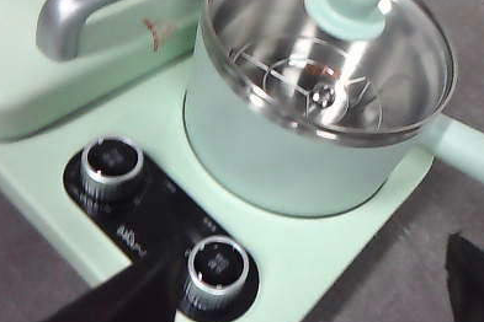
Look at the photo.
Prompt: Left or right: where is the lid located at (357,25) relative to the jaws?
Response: From what I can see, right.

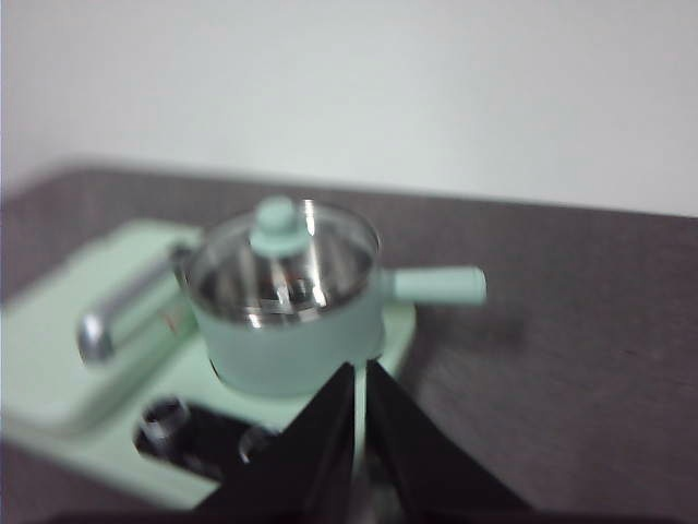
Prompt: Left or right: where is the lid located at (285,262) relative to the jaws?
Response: From what I can see, left.

